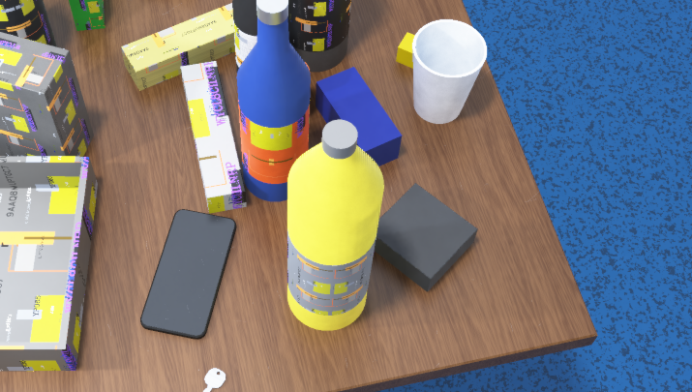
The camera depth at the phone at pixel (189,274) is 1097 millimeters.
The picture puts the bottle at pixel (332,228) at a depth of 886 millimeters.
The box at pixel (180,47) lies at roughly 1222 millimeters from the camera.
Checking pixel (275,14) against pixel (375,341), the farther from the camera turns out to be pixel (375,341).
Taking depth into account, the phone at pixel (189,274) and the key at pixel (212,382) are 128 millimeters apart.
